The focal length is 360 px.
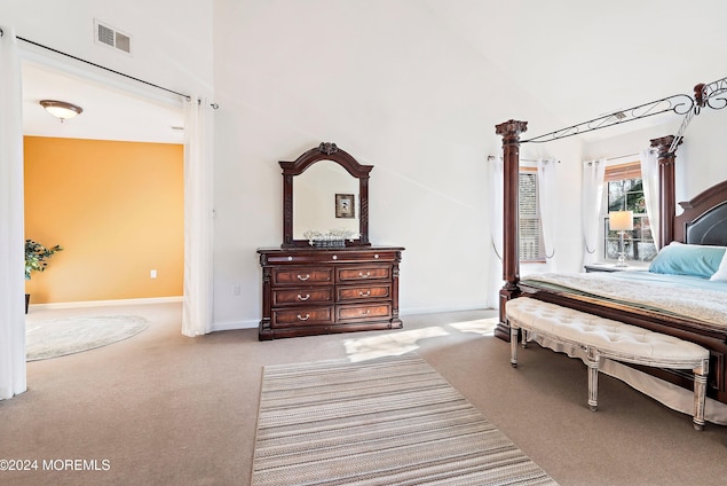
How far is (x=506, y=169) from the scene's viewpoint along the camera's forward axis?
3898 millimetres

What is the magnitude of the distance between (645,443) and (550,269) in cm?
392

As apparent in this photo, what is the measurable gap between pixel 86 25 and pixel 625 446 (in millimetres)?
4792

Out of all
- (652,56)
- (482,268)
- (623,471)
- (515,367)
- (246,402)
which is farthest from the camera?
(482,268)

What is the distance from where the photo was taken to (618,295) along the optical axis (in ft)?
8.65

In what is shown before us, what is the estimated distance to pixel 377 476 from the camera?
1692mm

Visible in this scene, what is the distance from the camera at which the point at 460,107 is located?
16.7 feet

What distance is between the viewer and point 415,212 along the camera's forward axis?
4.90 metres

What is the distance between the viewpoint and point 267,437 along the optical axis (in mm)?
2012

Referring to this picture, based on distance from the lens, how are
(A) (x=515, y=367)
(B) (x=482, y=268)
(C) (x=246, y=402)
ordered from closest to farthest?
(C) (x=246, y=402) → (A) (x=515, y=367) → (B) (x=482, y=268)

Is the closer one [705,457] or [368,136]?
[705,457]

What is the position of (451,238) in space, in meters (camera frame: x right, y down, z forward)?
(1.26, -0.06, 5.11)

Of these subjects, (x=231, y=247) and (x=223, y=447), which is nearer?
(x=223, y=447)

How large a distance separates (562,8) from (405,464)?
4.57 metres

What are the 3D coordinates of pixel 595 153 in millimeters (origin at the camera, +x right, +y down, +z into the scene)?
(3624, -1401, 5579)

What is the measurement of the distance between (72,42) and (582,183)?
6.50m

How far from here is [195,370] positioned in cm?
297

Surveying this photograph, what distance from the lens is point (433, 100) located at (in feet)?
16.3

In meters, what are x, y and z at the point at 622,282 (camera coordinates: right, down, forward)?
(2.22, 0.34, 3.07)

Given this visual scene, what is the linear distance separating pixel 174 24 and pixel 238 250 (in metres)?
2.43

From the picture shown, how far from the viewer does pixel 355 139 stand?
4603 millimetres

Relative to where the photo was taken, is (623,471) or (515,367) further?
(515,367)

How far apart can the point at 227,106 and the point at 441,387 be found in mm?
3723
